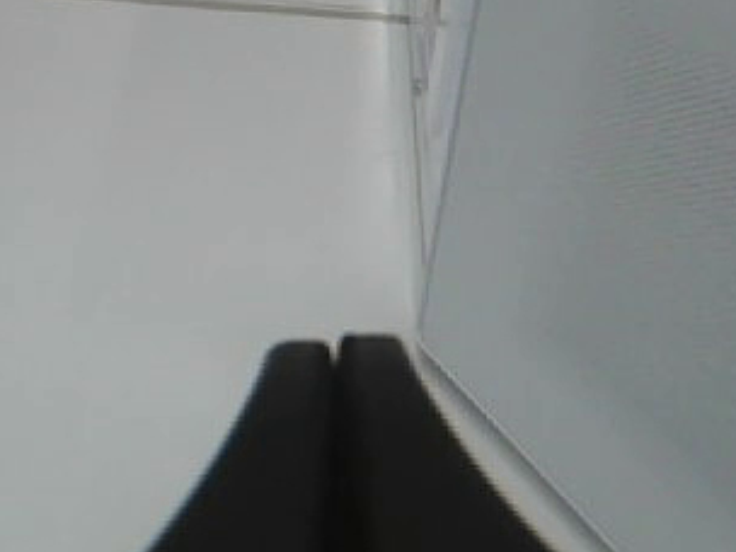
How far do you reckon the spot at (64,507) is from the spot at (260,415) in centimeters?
33.3
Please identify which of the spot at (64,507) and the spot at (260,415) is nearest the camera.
spot at (260,415)
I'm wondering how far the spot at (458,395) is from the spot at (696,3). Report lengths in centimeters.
21.5
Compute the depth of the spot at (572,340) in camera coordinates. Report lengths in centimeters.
38.6
